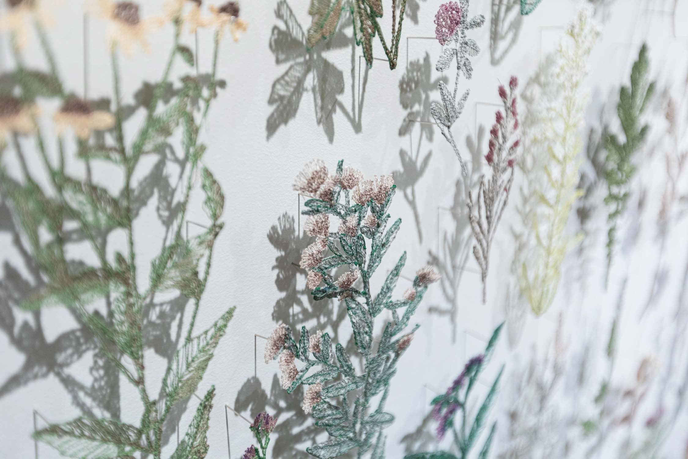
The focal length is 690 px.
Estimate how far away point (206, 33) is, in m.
0.318
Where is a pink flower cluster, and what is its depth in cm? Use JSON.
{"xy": [502, 125], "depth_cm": 44.3}
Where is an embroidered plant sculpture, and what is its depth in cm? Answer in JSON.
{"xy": [558, 168], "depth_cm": 49.5}
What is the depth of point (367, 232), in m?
0.368
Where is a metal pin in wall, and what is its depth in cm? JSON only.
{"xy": [256, 352], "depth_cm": 36.0}
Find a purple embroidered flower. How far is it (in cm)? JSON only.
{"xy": [453, 397], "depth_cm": 46.9}
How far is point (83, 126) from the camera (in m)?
0.296
